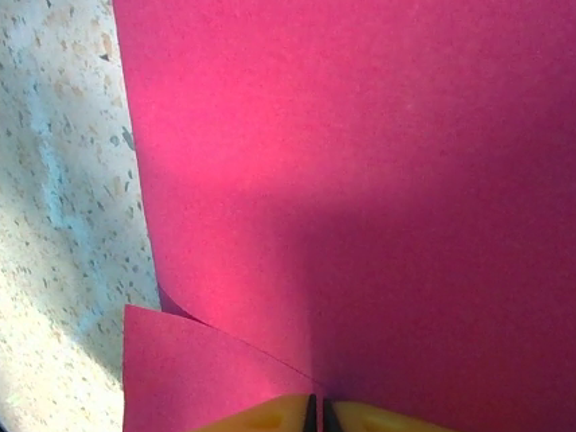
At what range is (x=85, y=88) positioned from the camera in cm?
11.3

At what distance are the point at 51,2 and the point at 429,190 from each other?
0.296 feet

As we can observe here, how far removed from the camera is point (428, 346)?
0.233 ft

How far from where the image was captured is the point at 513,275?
0.059 meters

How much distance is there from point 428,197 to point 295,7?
29 mm

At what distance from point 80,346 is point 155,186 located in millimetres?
99

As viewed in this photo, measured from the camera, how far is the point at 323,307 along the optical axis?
8.3 centimetres

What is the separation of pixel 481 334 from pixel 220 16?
57 millimetres

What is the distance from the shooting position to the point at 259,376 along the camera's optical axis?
0.103 meters

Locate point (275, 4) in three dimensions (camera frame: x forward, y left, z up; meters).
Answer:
(0.069, 0.002, 0.028)

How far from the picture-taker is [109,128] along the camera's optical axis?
0.366 feet

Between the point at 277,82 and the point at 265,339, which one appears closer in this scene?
the point at 277,82

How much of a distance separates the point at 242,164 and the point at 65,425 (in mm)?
205

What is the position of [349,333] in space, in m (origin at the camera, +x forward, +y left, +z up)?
(0.081, -0.010, -0.018)

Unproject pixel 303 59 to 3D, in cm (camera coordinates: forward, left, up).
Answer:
(6.9, -0.2, 2.0)

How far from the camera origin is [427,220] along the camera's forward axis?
6.4 centimetres

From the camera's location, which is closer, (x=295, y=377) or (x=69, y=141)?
(x=295, y=377)

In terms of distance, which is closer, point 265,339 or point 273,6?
point 273,6

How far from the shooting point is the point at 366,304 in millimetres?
77

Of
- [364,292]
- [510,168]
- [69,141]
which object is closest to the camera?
[510,168]

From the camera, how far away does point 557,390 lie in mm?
60

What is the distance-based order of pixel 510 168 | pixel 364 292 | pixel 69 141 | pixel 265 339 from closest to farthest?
pixel 510 168 → pixel 364 292 → pixel 265 339 → pixel 69 141
